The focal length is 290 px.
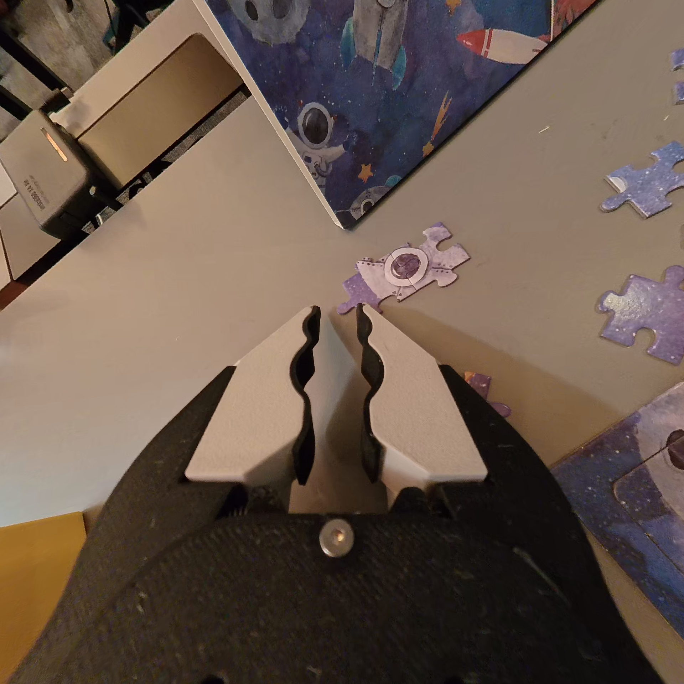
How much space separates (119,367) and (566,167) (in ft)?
0.935

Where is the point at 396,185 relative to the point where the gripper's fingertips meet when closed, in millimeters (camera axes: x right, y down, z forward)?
(32, -77, 15)

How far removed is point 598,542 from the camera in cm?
10.9

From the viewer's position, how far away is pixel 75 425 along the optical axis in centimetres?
19.0

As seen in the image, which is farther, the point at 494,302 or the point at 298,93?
the point at 494,302

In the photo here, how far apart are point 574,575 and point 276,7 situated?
6.99 inches

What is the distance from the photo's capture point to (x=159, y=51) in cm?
26.3

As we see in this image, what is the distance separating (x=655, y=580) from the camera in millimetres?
102

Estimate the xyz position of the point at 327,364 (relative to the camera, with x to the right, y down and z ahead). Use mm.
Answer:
(-8, 12, 154)

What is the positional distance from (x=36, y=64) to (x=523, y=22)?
184.9cm

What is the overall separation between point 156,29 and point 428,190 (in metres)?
0.327

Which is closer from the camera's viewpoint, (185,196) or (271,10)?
(271,10)

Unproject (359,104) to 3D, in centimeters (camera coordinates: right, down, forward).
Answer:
(0.8, -10.9, 13.1)

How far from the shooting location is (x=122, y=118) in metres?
0.256

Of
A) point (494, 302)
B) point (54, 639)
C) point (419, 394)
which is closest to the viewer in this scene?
point (54, 639)

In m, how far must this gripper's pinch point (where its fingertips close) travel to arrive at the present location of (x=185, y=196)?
0.160

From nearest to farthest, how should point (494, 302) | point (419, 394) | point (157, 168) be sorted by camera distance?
point (419, 394) < point (494, 302) < point (157, 168)

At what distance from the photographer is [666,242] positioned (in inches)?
4.94

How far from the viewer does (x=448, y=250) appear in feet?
0.493

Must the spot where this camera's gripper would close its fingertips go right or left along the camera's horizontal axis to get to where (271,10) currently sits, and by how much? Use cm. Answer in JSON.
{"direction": "left", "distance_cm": 2.5}

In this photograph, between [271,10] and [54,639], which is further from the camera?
[271,10]

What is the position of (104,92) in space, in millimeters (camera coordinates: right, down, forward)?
(-225, -237, 272)

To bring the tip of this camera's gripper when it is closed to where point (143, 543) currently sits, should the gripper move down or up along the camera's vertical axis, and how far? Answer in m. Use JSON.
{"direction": "down", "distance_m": 0.051}

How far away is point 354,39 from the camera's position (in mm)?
117

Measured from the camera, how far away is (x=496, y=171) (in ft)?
0.503

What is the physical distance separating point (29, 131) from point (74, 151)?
0.217 feet

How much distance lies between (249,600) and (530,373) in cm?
13.2
